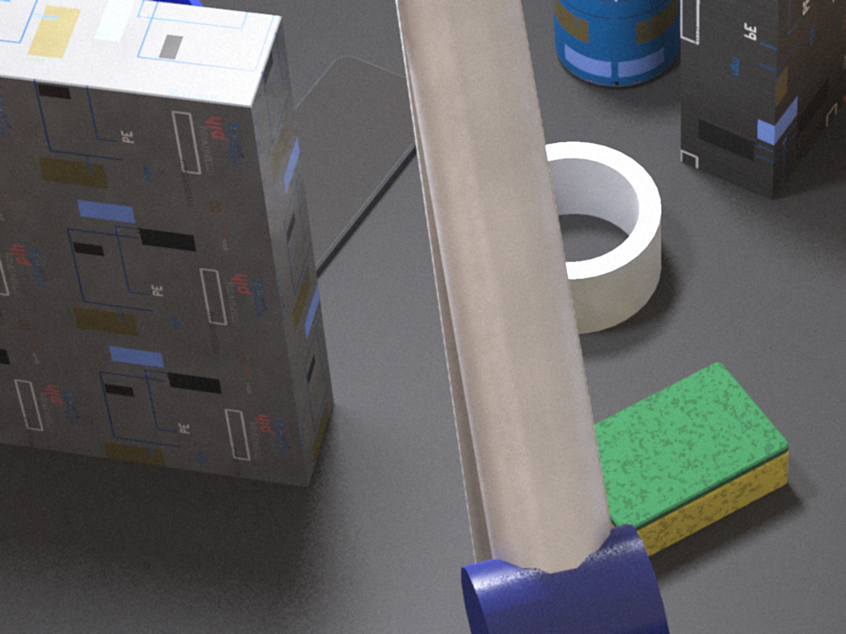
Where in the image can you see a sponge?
(688, 457)

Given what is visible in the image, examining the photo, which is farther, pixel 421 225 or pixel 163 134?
pixel 421 225

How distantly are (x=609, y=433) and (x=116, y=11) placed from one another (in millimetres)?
356

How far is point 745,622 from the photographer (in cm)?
168.5

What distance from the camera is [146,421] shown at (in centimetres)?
173.9

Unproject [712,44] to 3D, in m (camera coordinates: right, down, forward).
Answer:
(0.158, -0.149, 1.792)

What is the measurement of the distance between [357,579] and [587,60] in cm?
36.8

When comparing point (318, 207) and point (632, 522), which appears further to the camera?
point (318, 207)

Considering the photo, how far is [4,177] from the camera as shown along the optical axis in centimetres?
160.2

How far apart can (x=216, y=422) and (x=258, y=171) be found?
0.212m

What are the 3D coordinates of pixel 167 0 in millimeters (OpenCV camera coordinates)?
(-154, -191, 1984)

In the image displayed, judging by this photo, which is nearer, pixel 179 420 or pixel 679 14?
pixel 179 420

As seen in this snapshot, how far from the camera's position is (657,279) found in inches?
71.84

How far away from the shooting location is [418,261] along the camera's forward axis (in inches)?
72.80

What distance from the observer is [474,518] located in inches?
56.16

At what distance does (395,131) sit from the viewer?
190.1 cm

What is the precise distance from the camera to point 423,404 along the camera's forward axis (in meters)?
1.785

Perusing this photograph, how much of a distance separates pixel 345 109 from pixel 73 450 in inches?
10.91
